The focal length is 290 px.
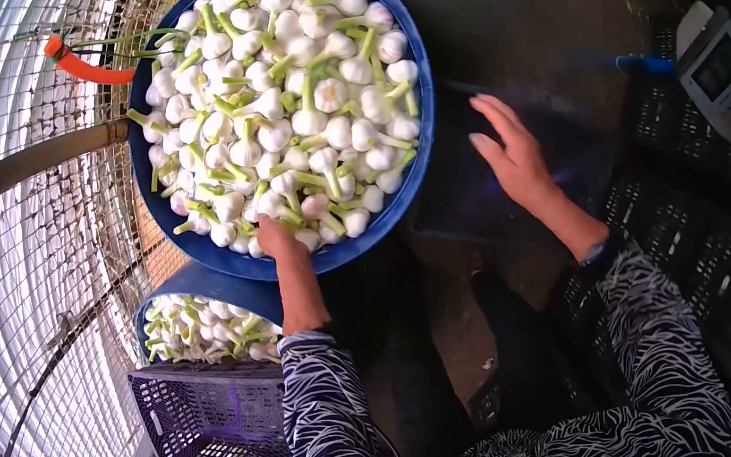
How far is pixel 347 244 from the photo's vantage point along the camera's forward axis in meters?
0.543

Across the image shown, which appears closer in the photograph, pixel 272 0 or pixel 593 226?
pixel 593 226

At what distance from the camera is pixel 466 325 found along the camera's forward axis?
102.4cm

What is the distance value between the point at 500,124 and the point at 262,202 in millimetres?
411

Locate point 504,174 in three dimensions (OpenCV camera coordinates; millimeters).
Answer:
(152, -58, 287)

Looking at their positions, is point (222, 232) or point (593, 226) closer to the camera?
point (593, 226)

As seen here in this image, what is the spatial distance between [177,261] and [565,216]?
0.918 meters

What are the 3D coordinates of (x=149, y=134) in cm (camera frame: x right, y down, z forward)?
(-42.7, -18.1, 43.1)

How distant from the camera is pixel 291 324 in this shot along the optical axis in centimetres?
34.1

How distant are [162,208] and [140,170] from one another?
0.314 ft

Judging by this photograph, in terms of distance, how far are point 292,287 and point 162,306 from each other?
367mm

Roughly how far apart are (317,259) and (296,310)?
19.5 cm

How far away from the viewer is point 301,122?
452 mm

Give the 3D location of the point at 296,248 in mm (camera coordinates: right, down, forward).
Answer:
(-101, 30, 416)

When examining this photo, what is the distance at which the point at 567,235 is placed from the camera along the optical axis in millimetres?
270

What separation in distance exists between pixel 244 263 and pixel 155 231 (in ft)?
0.923

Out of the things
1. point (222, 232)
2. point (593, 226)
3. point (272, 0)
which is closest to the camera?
point (593, 226)

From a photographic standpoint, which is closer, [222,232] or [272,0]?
[272,0]

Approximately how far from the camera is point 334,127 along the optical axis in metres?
0.459

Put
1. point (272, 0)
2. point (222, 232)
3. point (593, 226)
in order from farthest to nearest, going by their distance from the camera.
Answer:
1. point (222, 232)
2. point (272, 0)
3. point (593, 226)

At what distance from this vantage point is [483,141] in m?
0.297

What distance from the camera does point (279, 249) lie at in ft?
1.337

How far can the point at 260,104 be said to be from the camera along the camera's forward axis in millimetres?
431
